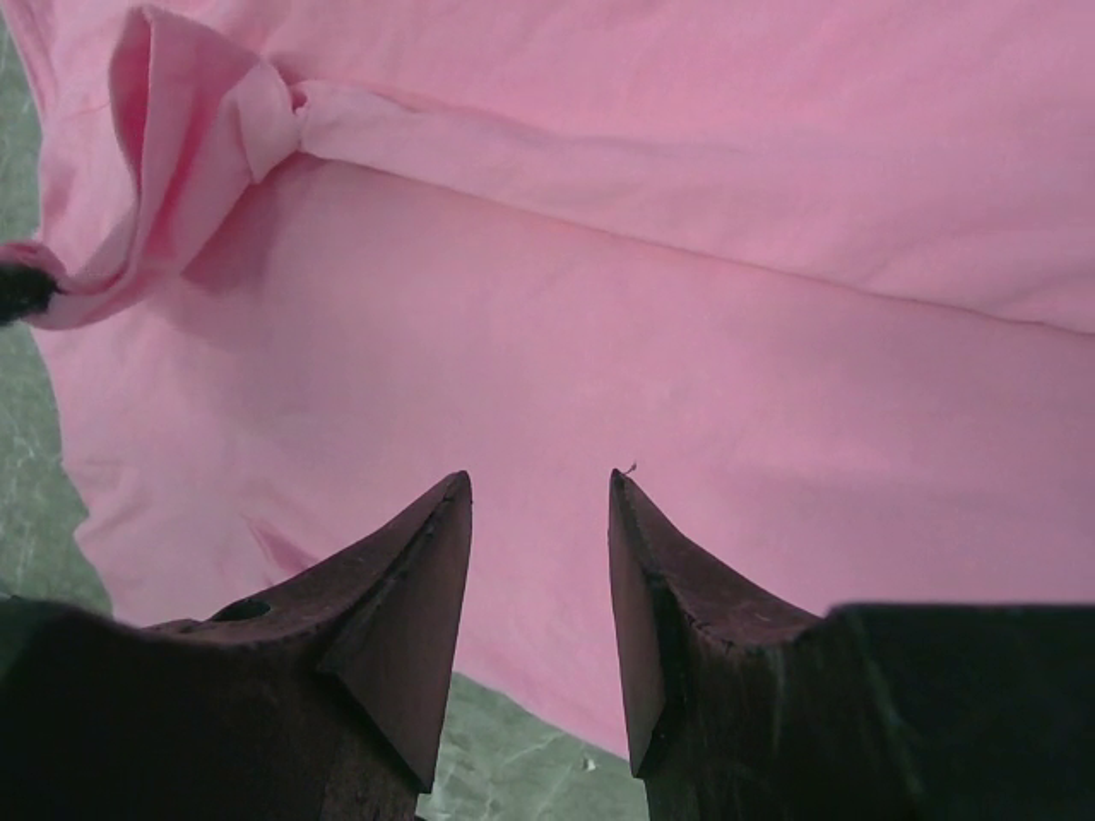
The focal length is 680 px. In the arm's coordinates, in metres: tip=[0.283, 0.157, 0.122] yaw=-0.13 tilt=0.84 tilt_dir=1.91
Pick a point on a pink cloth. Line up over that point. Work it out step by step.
Pink cloth: at (762, 252)
Spot straight below the gripper: (686, 417)
Error right in the picture ≈ 0.025 m
Error up in the picture ≈ 0.059 m
Picture right, in the arm's axes = (cos(yaw), sin(yaw)) = (cos(-0.13), sin(-0.13)) = (0.992, -0.130)
Picture up, in the arm's axes = (-sin(yaw), cos(yaw)) = (0.130, 0.992)
Move = error right × picture right + error up × picture up = 0.025 × (0.992, -0.130) + 0.059 × (0.130, 0.992) = (0.032, 0.055) m
Goal = tip + move = (0.283, 0.157) + (0.032, 0.055) = (0.315, 0.212) m
Distance to move = √(0.032² + 0.055²) = 0.064 m
Lined up already (within 0.02 m)? 0.064 ≥ 0.02, so no
